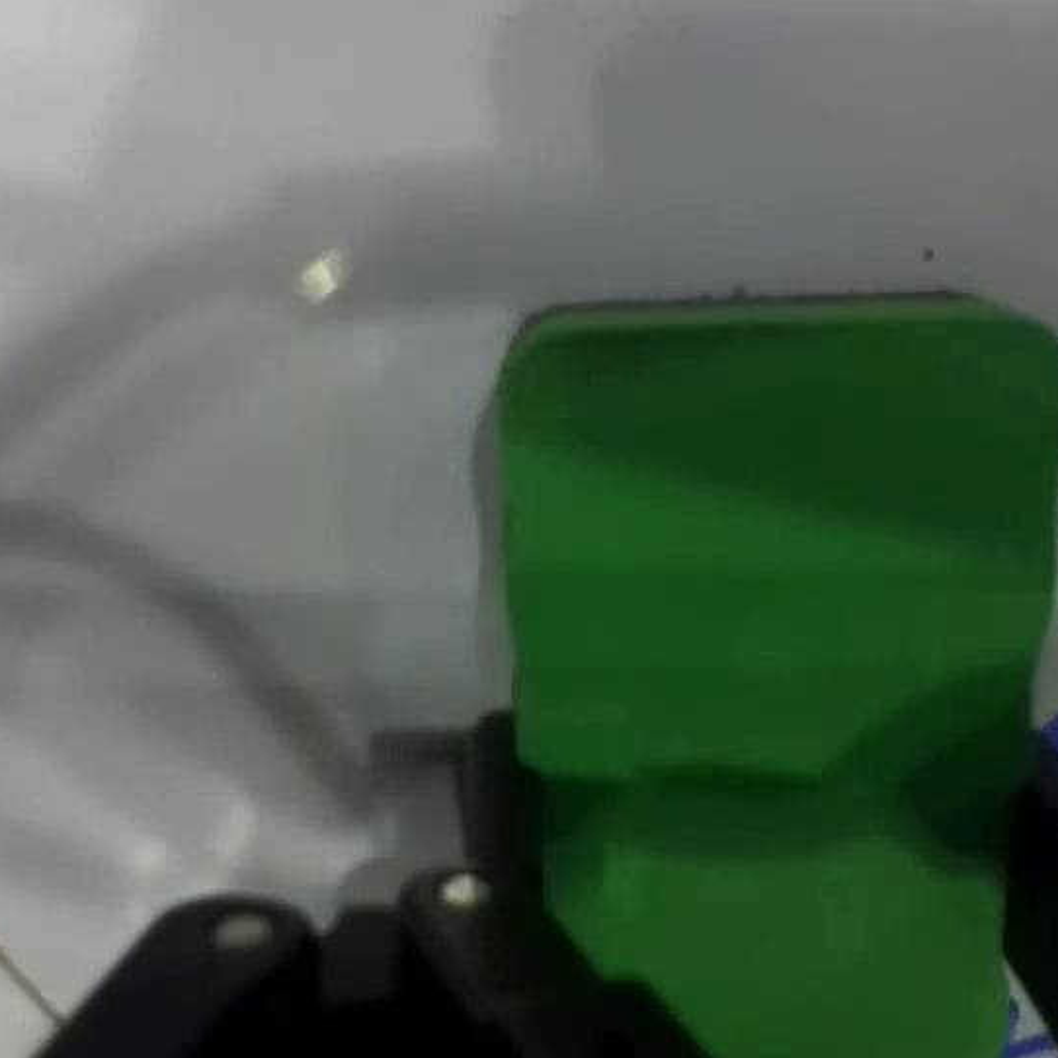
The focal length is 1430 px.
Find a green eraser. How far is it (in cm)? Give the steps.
Location: (777, 459)
Edges: (518, 727), (1029, 712)
Size in the image = √((1029 − 518)² + (727 − 712)²) = 511 px
Actual size ≈ 5.2 cm
Depth = focal length × actual size ÷ size in the image = 1430 × 5.2 ÷ 511 = 14.6 cm
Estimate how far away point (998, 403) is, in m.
0.14
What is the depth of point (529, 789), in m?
0.14
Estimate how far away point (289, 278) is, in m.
0.16
